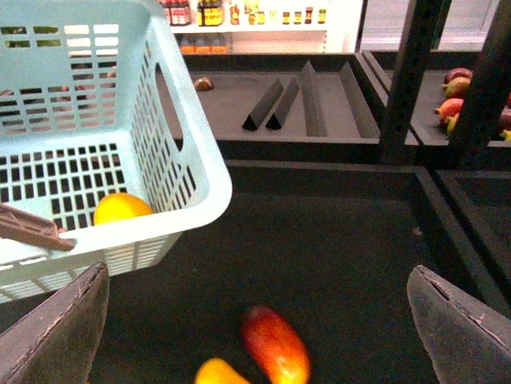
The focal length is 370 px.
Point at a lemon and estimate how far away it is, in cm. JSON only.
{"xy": [116, 206], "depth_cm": 39.3}
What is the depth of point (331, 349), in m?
0.494
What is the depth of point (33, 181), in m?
0.458
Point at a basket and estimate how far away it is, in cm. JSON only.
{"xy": [51, 124], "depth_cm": 47.5}
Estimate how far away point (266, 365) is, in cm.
44.5
